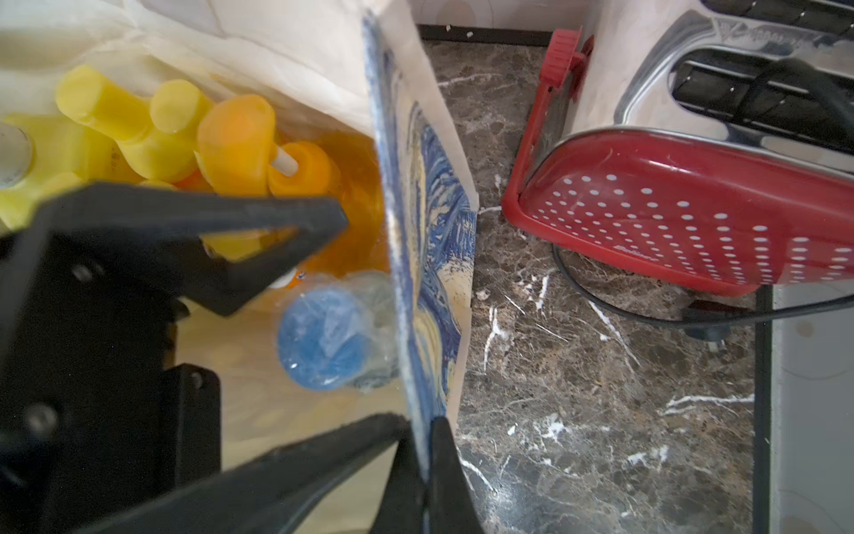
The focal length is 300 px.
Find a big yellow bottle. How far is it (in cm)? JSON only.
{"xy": [93, 101], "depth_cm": 15.3}
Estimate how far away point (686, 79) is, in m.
0.196
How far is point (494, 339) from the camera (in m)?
0.357
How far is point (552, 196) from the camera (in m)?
0.261
